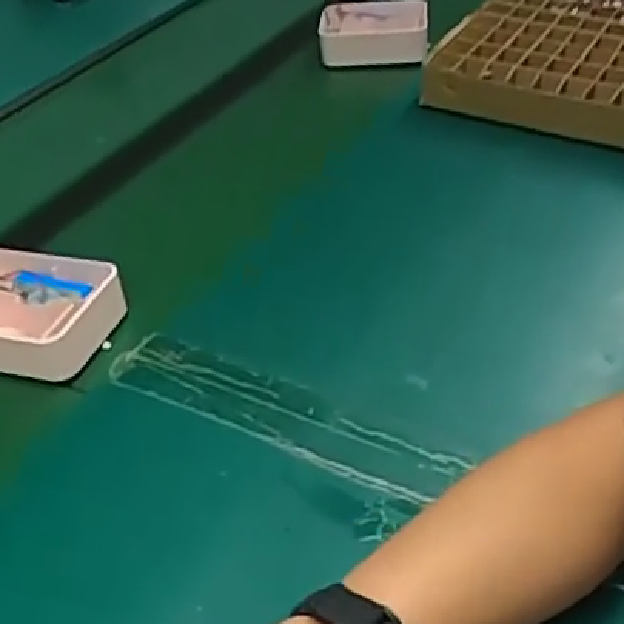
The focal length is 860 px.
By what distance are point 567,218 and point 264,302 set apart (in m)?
0.31

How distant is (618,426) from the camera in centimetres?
42.5

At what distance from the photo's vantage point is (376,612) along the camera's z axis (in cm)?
36.8

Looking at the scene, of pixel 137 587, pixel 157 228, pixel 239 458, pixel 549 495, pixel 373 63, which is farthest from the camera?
pixel 373 63

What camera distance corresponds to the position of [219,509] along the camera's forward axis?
523 millimetres

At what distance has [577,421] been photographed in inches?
17.47

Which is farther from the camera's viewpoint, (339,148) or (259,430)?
(339,148)

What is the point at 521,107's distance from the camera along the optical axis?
0.83 m

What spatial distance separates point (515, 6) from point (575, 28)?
83 mm

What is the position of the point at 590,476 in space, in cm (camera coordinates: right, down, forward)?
(13.7, 8.1, 41.4)

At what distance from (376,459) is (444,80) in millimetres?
468

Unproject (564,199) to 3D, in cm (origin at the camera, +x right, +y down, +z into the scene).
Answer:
(24.1, -10.7, 81.3)

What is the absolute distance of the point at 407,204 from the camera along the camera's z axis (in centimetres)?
83.3

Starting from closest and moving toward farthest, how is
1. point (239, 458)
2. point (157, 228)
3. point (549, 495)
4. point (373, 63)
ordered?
point (549, 495), point (239, 458), point (157, 228), point (373, 63)

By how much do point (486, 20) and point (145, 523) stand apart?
2.245 ft

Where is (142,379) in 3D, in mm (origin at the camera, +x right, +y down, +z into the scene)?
(-119, 48, 615)

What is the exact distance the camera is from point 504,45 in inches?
35.53

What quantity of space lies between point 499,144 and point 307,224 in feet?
0.67

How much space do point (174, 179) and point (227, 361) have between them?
25.3 centimetres

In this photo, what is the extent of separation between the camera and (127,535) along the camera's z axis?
510 millimetres

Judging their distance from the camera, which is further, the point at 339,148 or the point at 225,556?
the point at 339,148

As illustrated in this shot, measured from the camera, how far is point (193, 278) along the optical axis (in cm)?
87.3

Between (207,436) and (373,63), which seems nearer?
(207,436)
